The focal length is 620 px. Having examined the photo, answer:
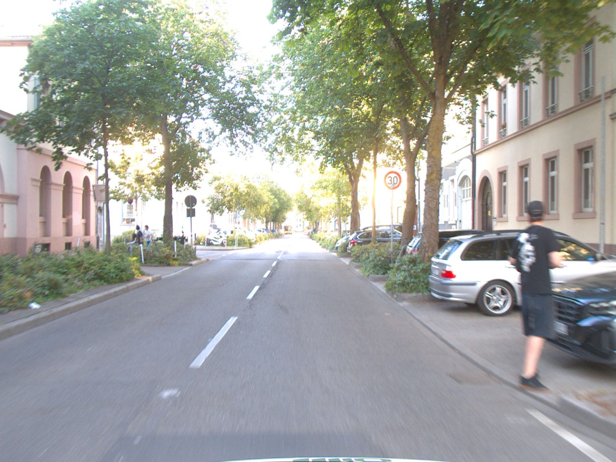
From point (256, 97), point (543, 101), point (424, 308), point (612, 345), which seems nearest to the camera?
point (612, 345)

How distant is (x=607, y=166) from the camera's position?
1780cm

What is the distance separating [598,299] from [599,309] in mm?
101

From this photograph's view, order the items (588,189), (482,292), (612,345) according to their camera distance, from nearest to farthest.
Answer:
1. (612,345)
2. (482,292)
3. (588,189)

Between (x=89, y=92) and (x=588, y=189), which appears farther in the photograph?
(x=588, y=189)

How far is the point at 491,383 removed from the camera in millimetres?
6793

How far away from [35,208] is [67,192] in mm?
4455

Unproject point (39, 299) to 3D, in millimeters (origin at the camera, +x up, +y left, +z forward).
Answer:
(-1292, 5315, 12342)

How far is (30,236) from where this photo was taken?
26092 mm

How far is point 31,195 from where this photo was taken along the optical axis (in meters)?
26.2

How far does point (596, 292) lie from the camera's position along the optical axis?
662 cm

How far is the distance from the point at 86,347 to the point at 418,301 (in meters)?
7.11

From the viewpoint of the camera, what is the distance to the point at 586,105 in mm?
18948

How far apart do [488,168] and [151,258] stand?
51.7 ft

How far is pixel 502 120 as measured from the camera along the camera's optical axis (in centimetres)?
2748

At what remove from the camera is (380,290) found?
55.3 feet

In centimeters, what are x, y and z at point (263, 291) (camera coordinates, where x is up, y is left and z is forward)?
(-146, 113, 1581)

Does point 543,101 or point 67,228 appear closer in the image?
point 543,101

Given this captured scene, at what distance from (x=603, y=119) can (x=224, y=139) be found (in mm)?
18363

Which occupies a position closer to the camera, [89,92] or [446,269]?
[446,269]

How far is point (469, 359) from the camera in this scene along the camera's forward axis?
8.02 metres

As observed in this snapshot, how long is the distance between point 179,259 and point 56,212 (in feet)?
24.0

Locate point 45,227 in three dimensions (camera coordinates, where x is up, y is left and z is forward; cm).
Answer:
(16, 1191, 2823)
